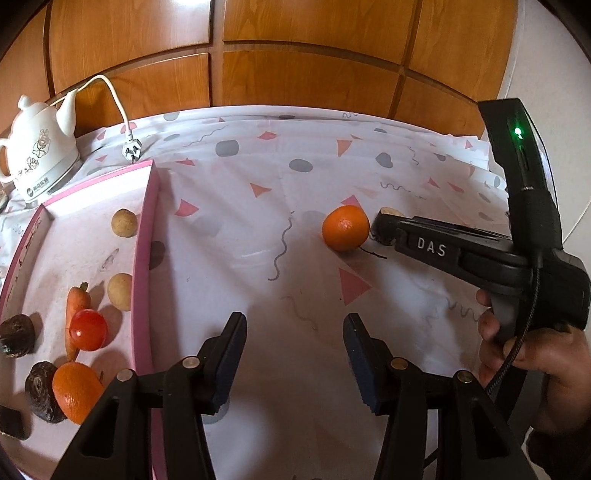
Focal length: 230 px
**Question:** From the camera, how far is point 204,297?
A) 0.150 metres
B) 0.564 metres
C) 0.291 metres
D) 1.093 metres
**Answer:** A

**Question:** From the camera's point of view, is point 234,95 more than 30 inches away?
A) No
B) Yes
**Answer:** A

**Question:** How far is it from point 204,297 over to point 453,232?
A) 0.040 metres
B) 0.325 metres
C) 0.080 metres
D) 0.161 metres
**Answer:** D

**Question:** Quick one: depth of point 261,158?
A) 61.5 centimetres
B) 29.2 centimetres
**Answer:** B

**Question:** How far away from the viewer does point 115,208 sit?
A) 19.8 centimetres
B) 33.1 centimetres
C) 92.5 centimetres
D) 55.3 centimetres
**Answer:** A

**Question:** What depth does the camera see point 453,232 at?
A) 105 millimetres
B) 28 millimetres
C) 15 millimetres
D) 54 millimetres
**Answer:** A

